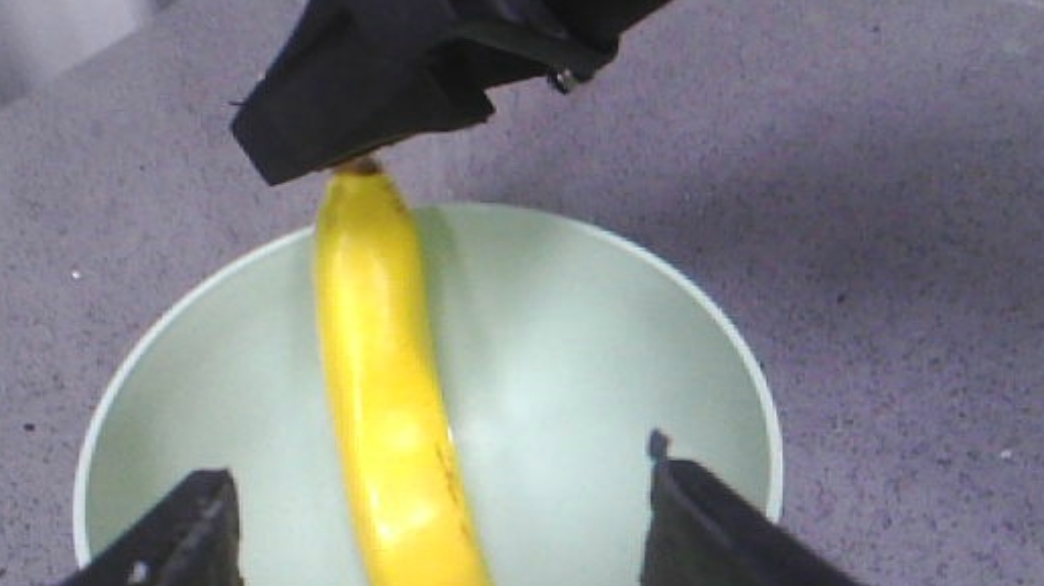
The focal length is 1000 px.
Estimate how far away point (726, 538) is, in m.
0.092
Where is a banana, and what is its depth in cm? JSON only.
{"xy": [428, 576], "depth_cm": 30.4}
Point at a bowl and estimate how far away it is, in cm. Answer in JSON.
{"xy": [578, 343], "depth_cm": 35.2}
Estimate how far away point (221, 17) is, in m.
0.667
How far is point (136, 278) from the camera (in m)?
0.484
